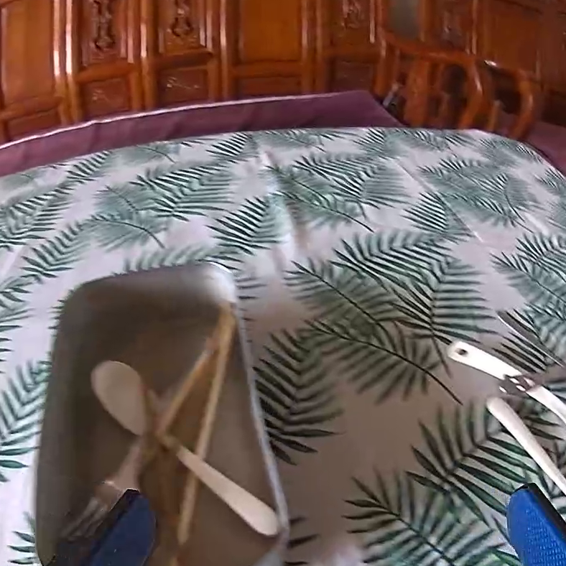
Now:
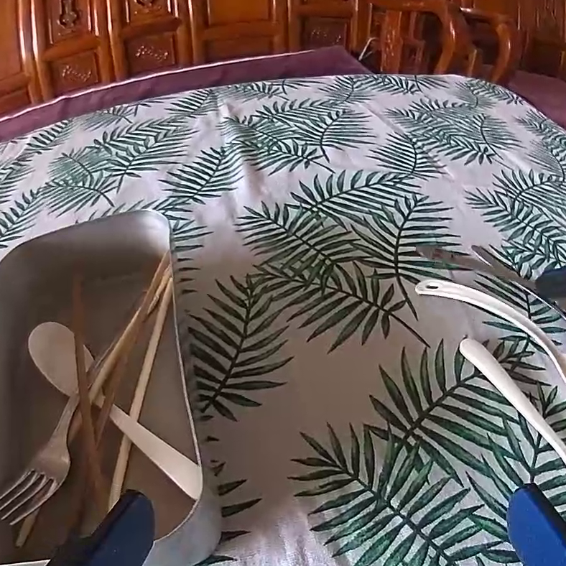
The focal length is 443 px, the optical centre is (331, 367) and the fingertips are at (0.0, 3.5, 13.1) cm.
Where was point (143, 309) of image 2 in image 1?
[207, 356]
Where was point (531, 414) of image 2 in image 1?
[548, 465]
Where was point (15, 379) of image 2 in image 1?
[78, 413]
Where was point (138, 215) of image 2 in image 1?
[201, 266]
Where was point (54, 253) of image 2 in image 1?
[116, 294]
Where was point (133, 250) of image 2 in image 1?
[196, 299]
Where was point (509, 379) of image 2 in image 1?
[529, 434]
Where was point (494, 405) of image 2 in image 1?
[516, 456]
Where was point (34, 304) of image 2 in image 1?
[94, 341]
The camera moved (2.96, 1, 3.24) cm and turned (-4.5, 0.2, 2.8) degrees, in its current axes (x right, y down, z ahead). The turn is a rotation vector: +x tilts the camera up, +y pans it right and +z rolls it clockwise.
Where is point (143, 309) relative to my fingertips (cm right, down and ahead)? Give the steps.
Match in image 1: (207, 356)
Lens distortion: too large to triangulate
Depth by eye: about 25.1 cm
Right of the camera: about -11.5 cm
Down from the camera: about -3.6 cm
From the fingertips = (right, down, depth) - fingertips = (-11.5, -3.6, 25.1) - (0.0, 3.5, 13.1) = (-11.5, -7.1, 12.0) cm
Is that point where the fingertips would close? no
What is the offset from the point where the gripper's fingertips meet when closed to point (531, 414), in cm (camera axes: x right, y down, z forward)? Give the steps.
Match in image 1: (548, 465)
Lens distortion: too large to triangulate
Depth by eye: about 23.4 cm
Right of the camera: about 11.4 cm
Down from the camera: about 2.7 cm
From the fingertips = (right, down, depth) - fingertips = (11.4, 2.7, 23.4) - (0.0, 3.5, 13.1) = (11.4, -0.8, 10.3) cm
Is that point where the fingertips would close? no
